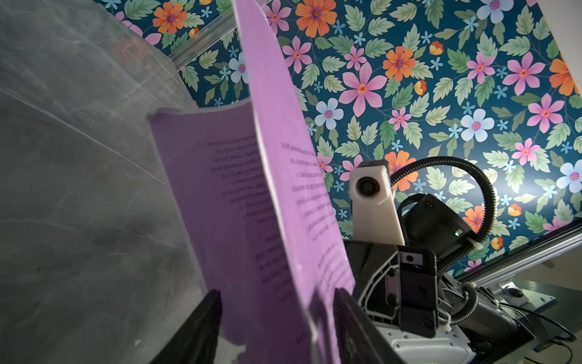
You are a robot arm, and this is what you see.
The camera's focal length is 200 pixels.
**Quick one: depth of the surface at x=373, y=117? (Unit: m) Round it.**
0.61 meters

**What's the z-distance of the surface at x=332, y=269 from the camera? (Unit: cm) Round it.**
12 centimeters

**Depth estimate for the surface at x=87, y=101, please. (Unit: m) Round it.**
0.25 meters

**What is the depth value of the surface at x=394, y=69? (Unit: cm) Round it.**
58 centimeters

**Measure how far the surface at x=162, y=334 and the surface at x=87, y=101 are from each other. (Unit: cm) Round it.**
27 centimeters

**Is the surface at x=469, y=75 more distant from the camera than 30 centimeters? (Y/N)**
Y

